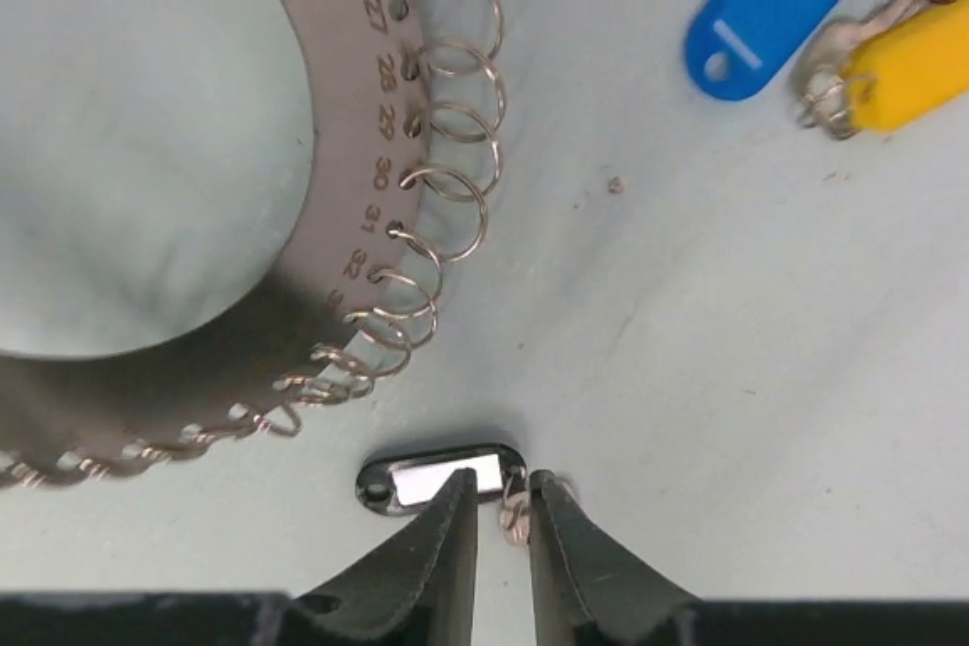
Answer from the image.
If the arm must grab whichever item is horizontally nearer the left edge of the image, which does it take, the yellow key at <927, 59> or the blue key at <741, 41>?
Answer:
the blue key
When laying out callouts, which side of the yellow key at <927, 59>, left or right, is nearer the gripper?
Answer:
left
